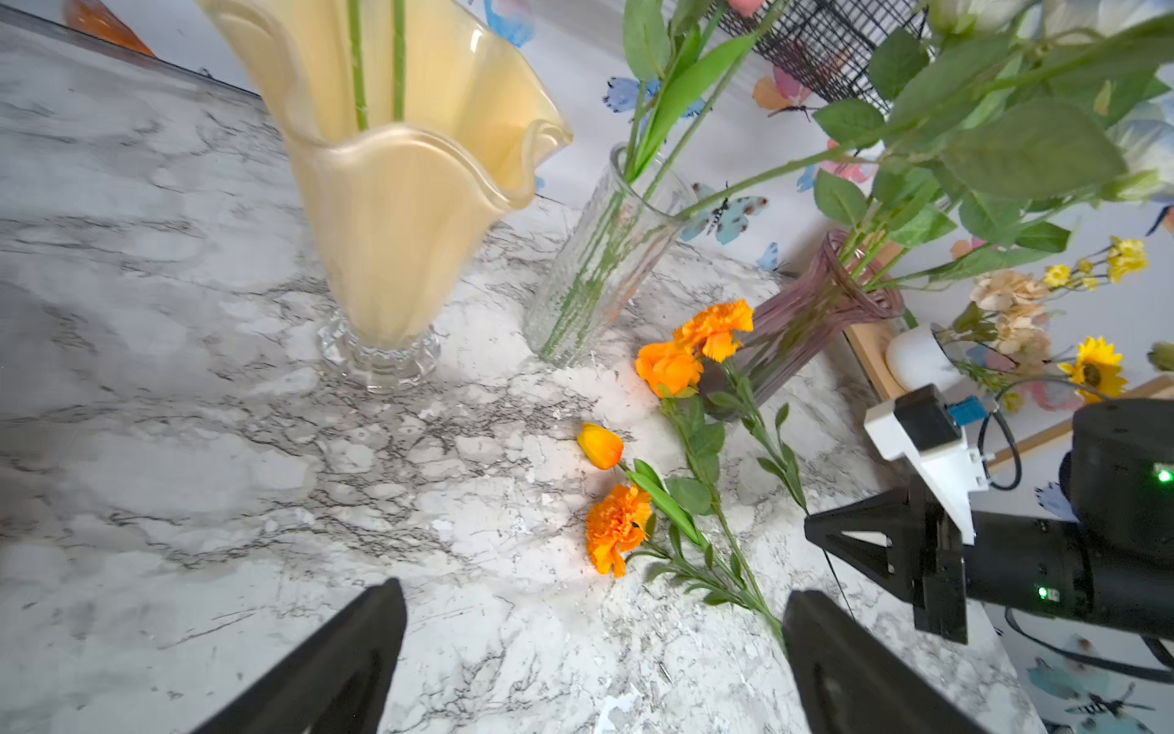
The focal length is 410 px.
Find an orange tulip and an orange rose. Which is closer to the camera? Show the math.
Orange tulip: at (601, 444), depth: about 37.1 cm
Orange rose: at (666, 363), depth: about 43.2 cm
Compare the depths: 37.1 < 43.2
Closer to the camera: orange tulip
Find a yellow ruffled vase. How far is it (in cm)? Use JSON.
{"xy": [405, 187], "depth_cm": 16.9}
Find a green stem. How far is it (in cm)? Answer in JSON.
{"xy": [356, 47], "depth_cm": 20.1}
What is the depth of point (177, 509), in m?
0.243
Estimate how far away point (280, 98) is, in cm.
15.6
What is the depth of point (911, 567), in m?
0.271
